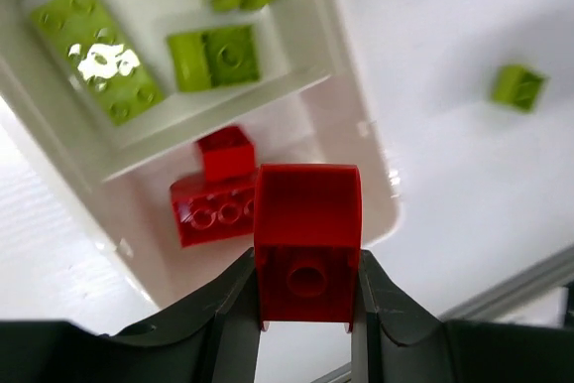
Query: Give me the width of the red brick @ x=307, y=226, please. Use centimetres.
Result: Just about 3.2 centimetres.
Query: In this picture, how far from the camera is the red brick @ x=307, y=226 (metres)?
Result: The camera is 0.120 metres from the red brick @ x=307, y=226.
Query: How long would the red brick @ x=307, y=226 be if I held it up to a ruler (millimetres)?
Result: Somewhere around 52 millimetres.
